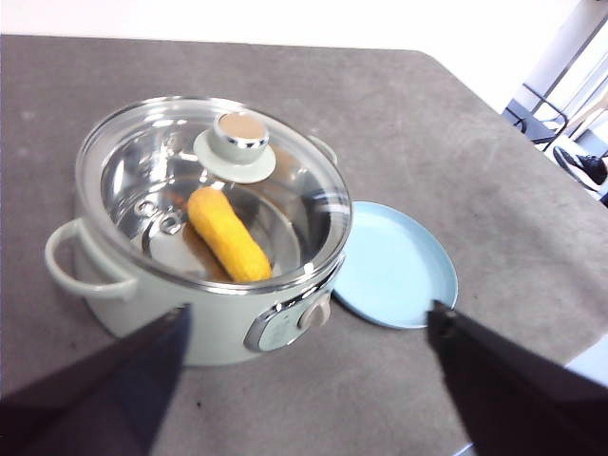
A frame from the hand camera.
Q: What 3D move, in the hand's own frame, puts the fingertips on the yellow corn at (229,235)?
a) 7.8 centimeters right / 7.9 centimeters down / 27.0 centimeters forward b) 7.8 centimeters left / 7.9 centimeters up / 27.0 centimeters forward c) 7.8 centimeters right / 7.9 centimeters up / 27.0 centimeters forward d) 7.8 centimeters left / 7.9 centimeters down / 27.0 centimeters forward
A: d
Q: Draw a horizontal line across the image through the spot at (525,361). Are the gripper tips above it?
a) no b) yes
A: b
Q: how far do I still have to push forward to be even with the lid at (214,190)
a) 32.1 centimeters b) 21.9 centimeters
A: a
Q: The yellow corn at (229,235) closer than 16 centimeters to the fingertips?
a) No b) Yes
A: a
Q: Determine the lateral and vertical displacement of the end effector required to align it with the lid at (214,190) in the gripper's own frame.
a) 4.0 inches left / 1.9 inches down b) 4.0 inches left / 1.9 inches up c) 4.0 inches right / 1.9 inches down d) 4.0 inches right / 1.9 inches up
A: a
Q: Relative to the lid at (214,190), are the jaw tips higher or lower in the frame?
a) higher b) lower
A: b
